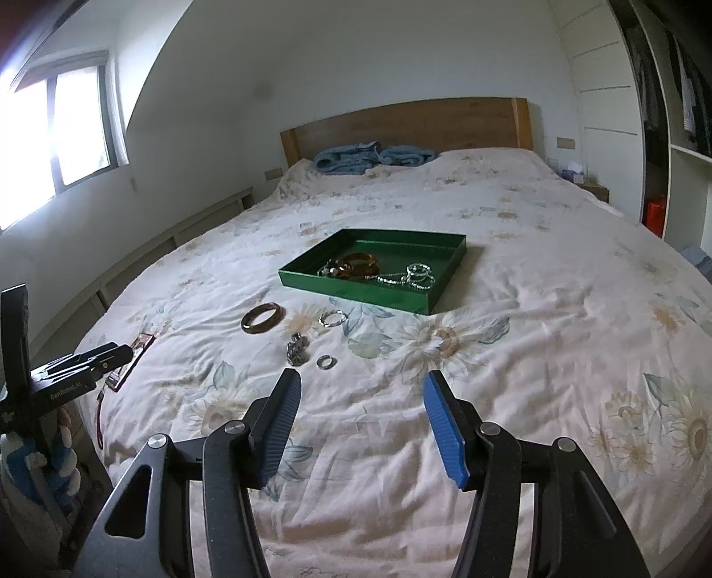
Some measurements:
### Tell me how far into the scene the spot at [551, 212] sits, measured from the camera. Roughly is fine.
24 inches

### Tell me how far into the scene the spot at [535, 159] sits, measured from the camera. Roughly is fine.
47 inches

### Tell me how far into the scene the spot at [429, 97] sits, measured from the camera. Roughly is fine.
58 inches

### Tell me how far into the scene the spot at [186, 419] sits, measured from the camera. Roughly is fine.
11 inches

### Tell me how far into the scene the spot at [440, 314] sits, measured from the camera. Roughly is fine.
14 inches

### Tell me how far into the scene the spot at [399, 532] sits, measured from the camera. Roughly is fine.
6 inches

